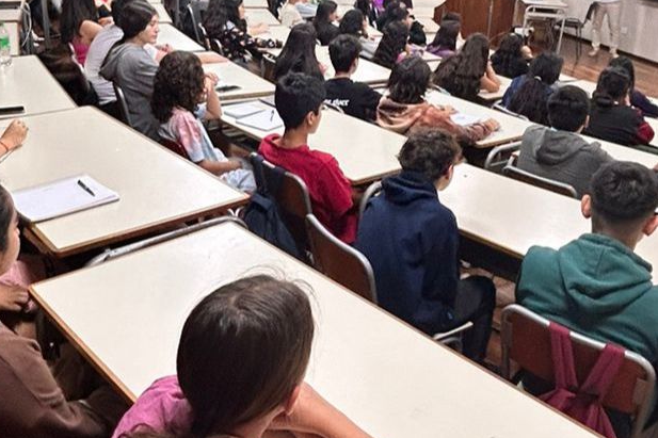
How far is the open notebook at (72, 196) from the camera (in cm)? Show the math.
Edges: (17, 211), (109, 188)
Actual size ≈ 31.8 cm
Size in the image = √((109 - 17)² + (211 - 188)²) = 95 px
Focal length ≈ 640 px
Distance from the camera = focal length · actual size / size in the image = 640 · 31.8 / 95 = 214.2 cm
